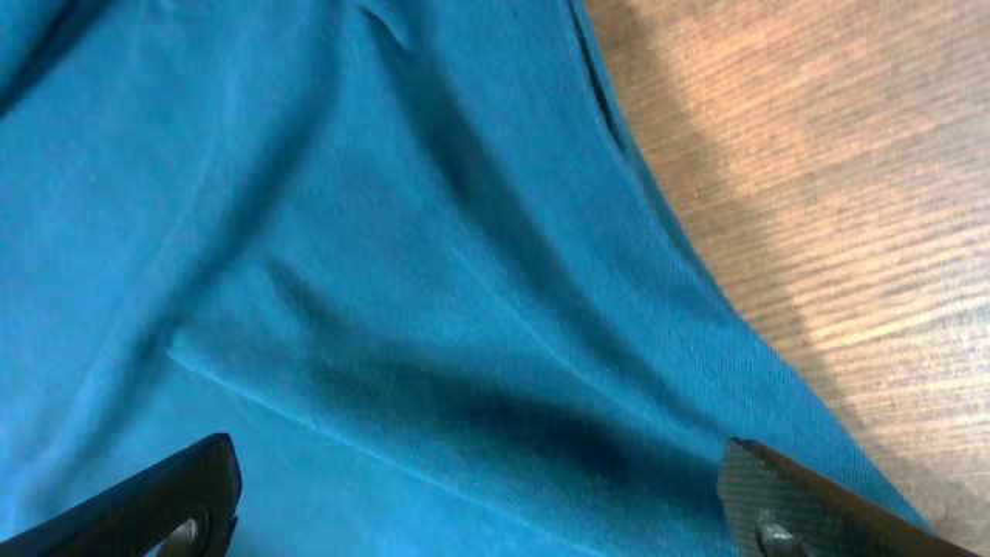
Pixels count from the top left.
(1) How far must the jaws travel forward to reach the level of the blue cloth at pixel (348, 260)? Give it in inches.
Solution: 4.2 in
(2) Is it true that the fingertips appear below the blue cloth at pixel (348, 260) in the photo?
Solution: yes
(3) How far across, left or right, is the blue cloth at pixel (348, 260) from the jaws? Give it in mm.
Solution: left: 55 mm
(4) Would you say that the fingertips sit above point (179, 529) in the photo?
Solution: yes
